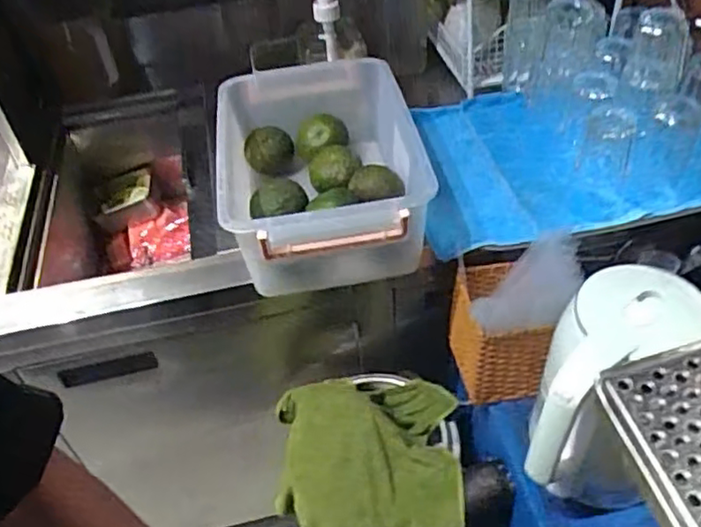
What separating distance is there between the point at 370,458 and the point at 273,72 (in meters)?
0.61

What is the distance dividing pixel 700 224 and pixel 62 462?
0.88m

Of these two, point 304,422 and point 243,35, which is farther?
point 243,35

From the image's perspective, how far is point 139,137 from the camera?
1316 mm

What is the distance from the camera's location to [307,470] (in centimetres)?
92.8

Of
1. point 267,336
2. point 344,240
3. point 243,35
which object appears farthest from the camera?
point 243,35

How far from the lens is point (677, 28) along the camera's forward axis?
2.800 ft

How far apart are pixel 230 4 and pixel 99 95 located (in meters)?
0.35

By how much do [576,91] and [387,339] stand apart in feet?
1.69

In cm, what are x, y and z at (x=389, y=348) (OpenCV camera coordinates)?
(7.0, 15.3, 117.7)

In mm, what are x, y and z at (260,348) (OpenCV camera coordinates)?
(-139, 133, 1023)

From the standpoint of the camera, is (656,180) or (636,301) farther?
(656,180)

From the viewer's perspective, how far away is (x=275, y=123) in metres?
1.05

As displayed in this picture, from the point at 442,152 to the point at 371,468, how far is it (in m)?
0.49

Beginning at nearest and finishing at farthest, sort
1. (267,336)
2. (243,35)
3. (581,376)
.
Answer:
(581,376) → (267,336) → (243,35)

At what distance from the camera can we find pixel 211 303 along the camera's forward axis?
882 millimetres

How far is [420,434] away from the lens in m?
0.98

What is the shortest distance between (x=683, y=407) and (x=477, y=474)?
513 millimetres

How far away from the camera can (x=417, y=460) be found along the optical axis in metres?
0.91

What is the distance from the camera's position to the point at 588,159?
895 mm

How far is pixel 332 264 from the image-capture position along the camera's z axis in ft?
2.67

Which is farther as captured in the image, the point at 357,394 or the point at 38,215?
the point at 38,215

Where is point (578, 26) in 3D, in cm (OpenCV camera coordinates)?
(31.5, -32.7, 90.7)
